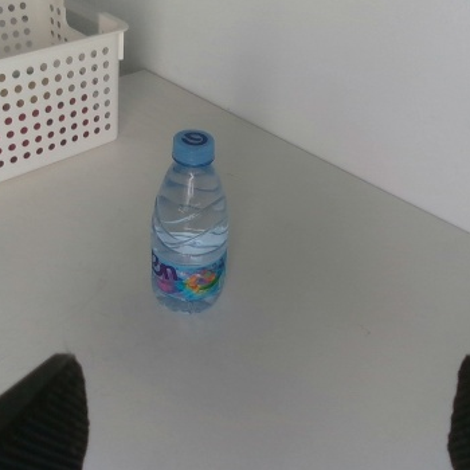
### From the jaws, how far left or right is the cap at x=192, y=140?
42mm left or so.

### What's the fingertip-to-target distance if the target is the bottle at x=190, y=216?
About 345mm from the bottle at x=190, y=216.

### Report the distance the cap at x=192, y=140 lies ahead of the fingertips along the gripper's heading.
Estimated 334mm.

